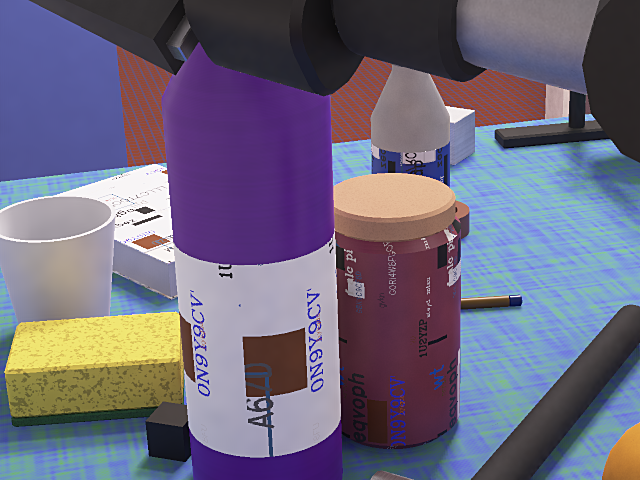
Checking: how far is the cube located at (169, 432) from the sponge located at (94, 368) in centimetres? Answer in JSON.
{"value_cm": 7.3}
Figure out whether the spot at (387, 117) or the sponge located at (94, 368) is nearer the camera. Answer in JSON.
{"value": "sponge located at (94, 368)"}
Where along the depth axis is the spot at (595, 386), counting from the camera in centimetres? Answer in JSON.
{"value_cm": 83.4}
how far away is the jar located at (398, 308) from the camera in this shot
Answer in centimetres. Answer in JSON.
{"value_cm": 76.3}
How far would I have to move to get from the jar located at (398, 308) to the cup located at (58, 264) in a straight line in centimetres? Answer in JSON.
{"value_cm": 26.5}
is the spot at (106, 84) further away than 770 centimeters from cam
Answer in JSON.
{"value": false}
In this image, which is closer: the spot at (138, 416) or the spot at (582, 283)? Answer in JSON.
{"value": "spot at (138, 416)"}
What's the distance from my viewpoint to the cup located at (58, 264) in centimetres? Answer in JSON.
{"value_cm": 90.5}
